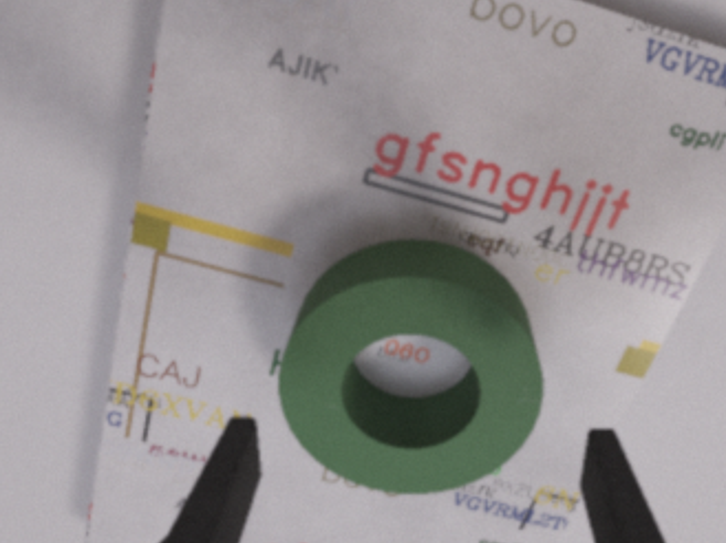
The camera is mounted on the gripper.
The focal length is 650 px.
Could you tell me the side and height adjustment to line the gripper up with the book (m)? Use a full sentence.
In the wrist camera view, aligning the jaws with the book takes a move of 0.016 meters left and 0.046 meters up.

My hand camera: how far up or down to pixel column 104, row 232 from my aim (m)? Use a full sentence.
In the tool frame, the up-or-down offset from the tool line to pixel column 104, row 232 is 0.019 meters up.

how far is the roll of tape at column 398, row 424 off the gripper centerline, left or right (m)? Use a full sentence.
The off-center distance of the roll of tape from the gripper centerline is 0.007 meters left.

